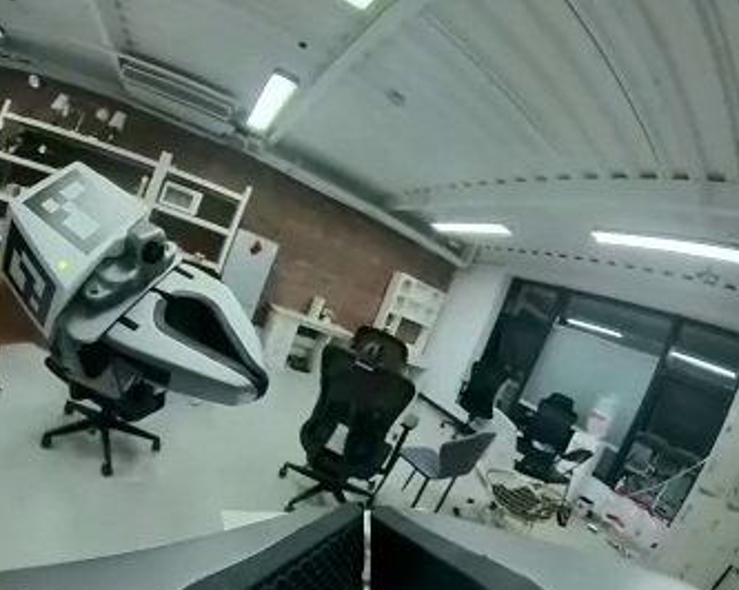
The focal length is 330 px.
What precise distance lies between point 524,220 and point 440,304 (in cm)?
228.4

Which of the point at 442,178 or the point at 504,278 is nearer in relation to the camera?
the point at 442,178

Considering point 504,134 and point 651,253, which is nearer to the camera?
point 504,134

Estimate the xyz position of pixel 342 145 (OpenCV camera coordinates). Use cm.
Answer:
(-30.2, -172.5, 374.2)

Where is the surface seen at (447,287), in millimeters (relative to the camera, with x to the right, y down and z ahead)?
(1376, -150, 5879)

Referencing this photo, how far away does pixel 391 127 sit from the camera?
3.041m

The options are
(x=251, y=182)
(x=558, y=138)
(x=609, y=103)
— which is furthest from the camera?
(x=251, y=182)

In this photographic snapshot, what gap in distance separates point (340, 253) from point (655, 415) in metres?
4.589

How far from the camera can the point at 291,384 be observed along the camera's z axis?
378.6cm

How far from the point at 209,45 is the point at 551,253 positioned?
4.626m

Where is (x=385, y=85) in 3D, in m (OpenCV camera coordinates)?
(0.118, -1.640, 2.442)

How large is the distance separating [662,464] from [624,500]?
65.8cm

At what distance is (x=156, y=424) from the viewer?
1.888 metres

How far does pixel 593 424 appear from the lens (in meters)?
3.044

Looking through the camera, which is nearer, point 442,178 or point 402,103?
point 402,103

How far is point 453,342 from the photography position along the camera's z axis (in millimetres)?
5378

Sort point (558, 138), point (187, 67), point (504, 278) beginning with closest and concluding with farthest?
point (558, 138) < point (187, 67) < point (504, 278)

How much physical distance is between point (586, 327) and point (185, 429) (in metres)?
4.690

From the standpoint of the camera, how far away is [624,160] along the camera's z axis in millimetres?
2005

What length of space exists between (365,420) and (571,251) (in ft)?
12.306

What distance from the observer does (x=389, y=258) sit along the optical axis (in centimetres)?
527.5

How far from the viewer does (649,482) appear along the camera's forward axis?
2711 mm

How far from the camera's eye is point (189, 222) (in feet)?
12.090
